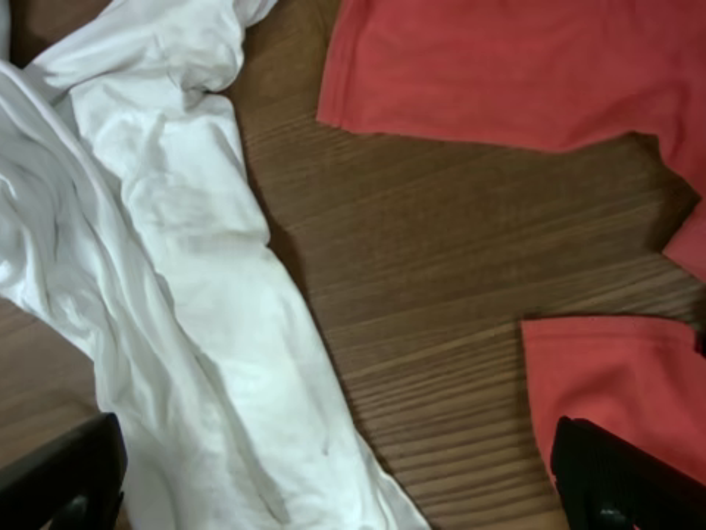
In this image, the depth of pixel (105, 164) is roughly 304 mm.
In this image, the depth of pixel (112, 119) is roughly 300 mm.
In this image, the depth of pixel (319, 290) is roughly 286 mm.
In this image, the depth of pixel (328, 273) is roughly 284 mm.
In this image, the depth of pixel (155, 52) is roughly 292 mm.
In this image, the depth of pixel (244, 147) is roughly 293 mm.
